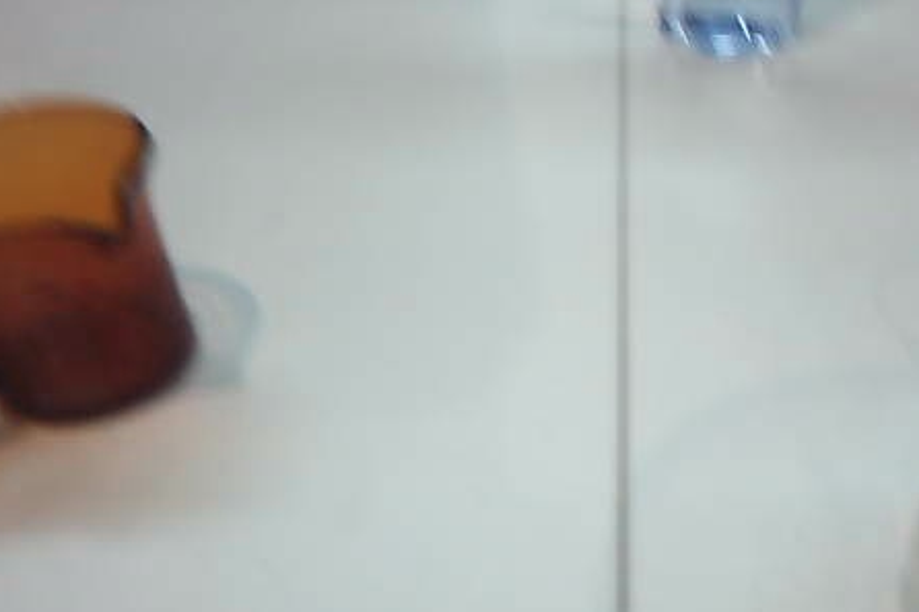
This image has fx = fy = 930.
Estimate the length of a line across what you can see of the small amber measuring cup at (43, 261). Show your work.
Actual span ≈ 7.8 cm
Edge pixels: (43, 99), (43, 421)
Apparent span = 421 - 99 = 322 px
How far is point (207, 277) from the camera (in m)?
0.279
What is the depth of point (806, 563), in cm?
21.1
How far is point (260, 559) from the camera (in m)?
0.207
